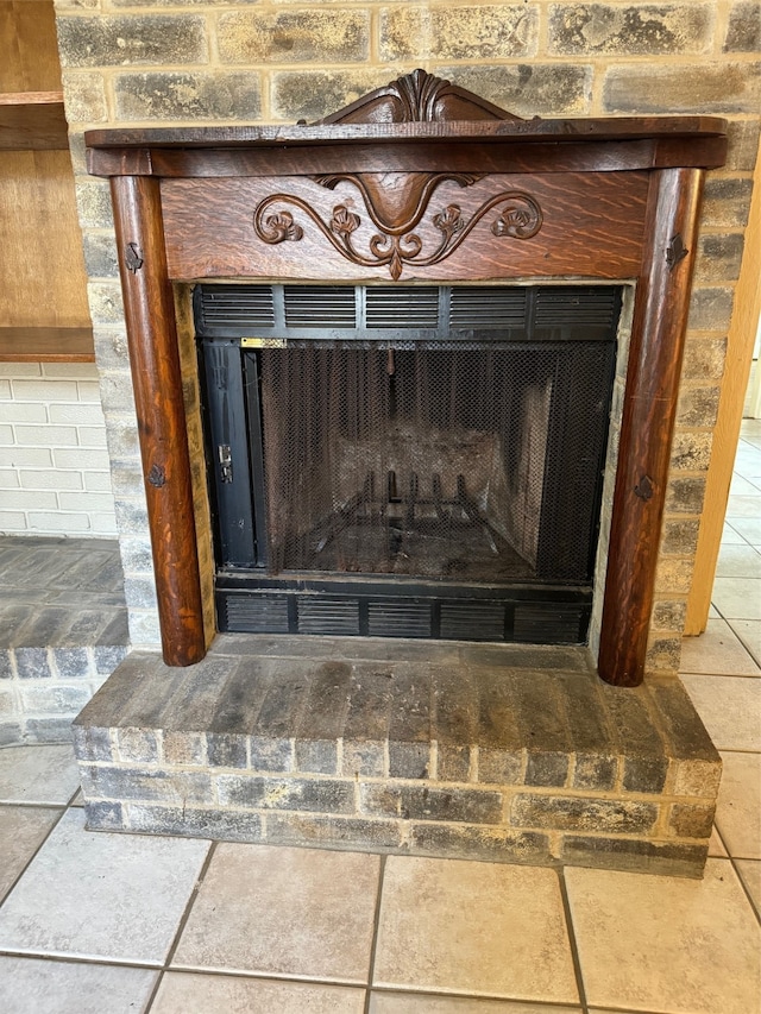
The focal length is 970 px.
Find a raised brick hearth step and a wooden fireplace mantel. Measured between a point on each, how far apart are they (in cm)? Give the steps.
Raised brick hearth step: pixel (403, 754), depth ≈ 168.9 cm
Wooden fireplace mantel: pixel (414, 228), depth ≈ 163.5 cm
Gap across the image ≈ 89.5 cm
Depth gap = 168.9 - 163.5 = 5.4 cm
Distance = sqrt(gap across the image^2 + depth gap^2) = sqrt(89.5^2 + 5.4^2) = 89.7 cm
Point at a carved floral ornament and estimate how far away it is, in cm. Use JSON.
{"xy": [396, 218], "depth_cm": 162.4}
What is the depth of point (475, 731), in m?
1.705
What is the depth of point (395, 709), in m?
1.765
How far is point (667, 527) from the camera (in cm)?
177.7
